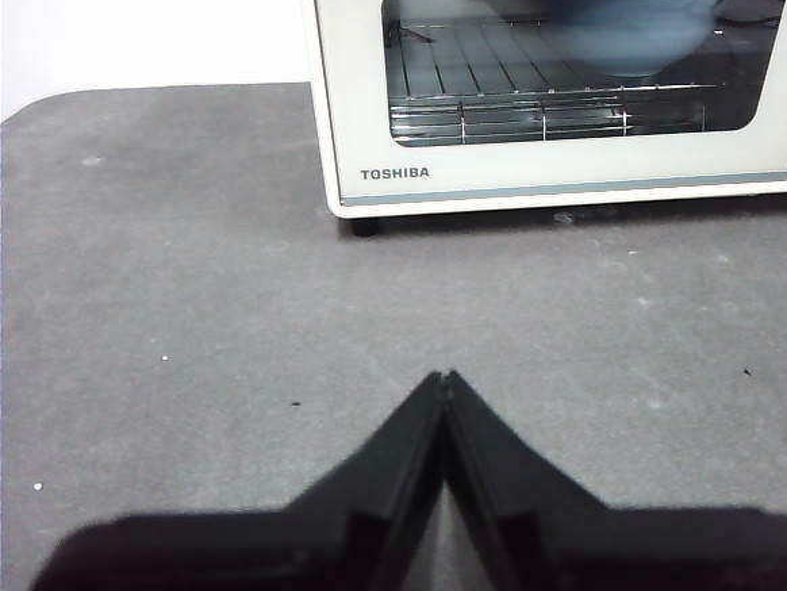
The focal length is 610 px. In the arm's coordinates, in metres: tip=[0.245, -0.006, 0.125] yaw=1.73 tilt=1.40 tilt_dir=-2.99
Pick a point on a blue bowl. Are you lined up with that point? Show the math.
Blue bowl: pixel (629, 26)
Where the gripper would land, going straight down: below the picture
Gap right in the picture ≈ 0.101 m
Gap up in the picture ≈ 0.257 m
Picture right, in the arm's axes = (cos(yaw), sin(yaw)) = (cos(1.73), sin(1.73)) = (-0.159, 0.987)
Picture up, in the arm's axes = (-sin(yaw), cos(yaw)) = (-0.987, -0.159)
Move = gap right × picture right + gap up × picture up = 0.101 × (-0.159, 0.987) + 0.257 × (-0.987, -0.159) = (-0.270, 0.059) m
Target = tip + move = (0.245, -0.006) + (-0.270, 0.059) = (-0.025, 0.053) m
Distance to move = √((-0.270)² + 0.059²) = 0.276 m
Lined up (within 0.02 m)? 0.276 ≥ 0.02, so no
